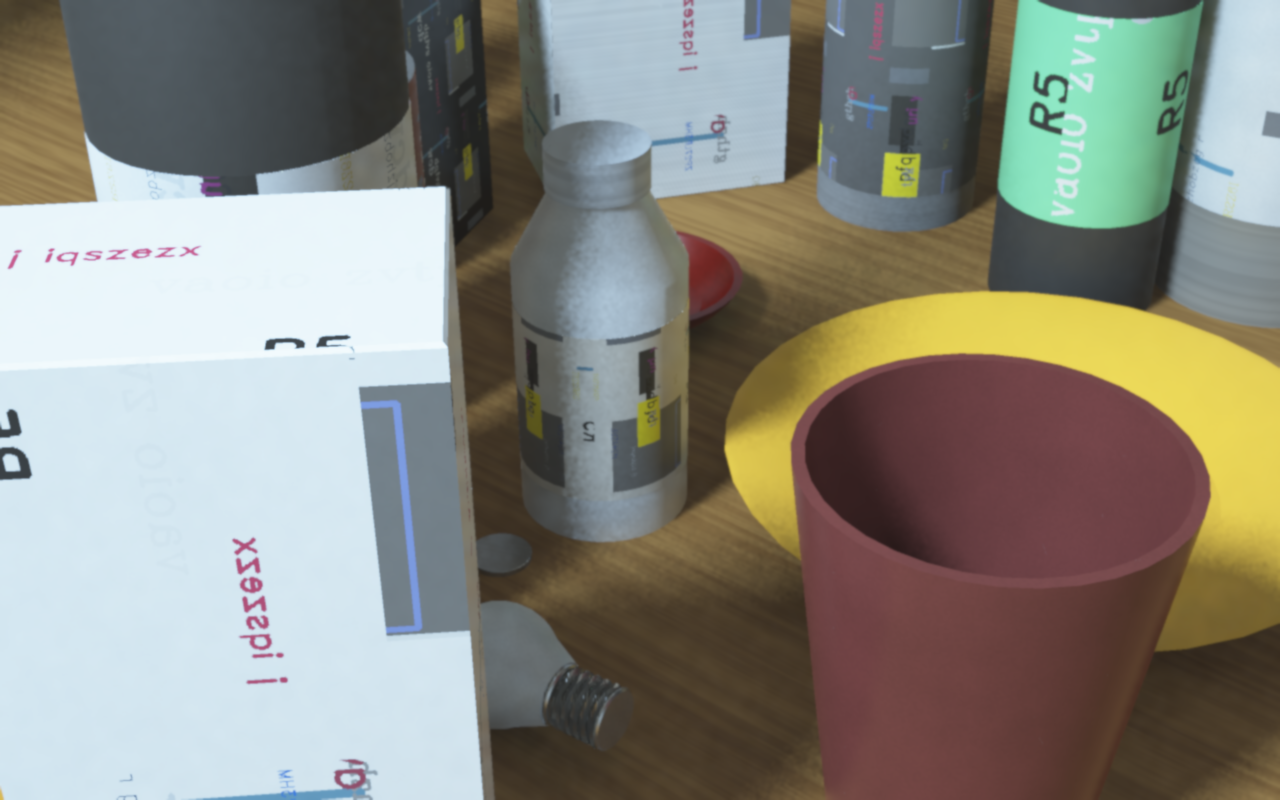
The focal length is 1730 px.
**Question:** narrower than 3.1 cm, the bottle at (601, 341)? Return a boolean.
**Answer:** False

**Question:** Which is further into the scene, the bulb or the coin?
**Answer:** The coin

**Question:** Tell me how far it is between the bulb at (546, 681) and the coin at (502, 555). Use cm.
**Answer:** 8.4 cm

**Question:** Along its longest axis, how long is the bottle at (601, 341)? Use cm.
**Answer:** 12.4 cm

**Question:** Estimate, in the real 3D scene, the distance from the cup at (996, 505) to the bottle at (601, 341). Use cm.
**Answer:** 12.3 cm

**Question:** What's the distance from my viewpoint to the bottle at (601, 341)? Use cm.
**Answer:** 47.8 cm

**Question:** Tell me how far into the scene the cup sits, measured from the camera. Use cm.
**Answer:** 41.3 cm

